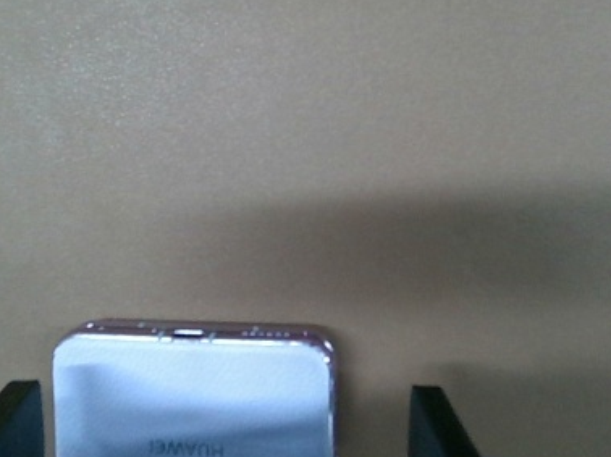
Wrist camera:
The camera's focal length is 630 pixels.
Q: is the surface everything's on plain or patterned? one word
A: plain
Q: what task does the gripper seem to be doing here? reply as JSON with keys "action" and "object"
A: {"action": "lining up to grasp", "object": "phone"}
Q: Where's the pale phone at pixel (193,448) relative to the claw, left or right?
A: Left.
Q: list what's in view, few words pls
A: pale Huawei phone, two dark gripper fingers, plain brownish-grey surface
